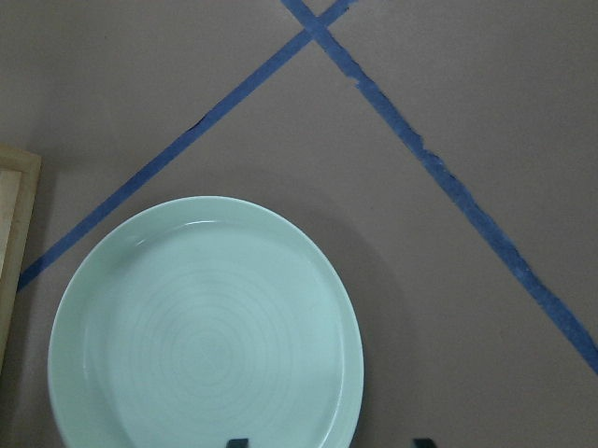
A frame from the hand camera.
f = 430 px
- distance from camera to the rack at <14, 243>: 302 mm
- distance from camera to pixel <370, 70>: 265 mm
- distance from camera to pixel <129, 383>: 271 mm
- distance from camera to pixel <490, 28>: 250 mm
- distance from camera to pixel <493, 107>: 244 mm
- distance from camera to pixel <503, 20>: 248 mm
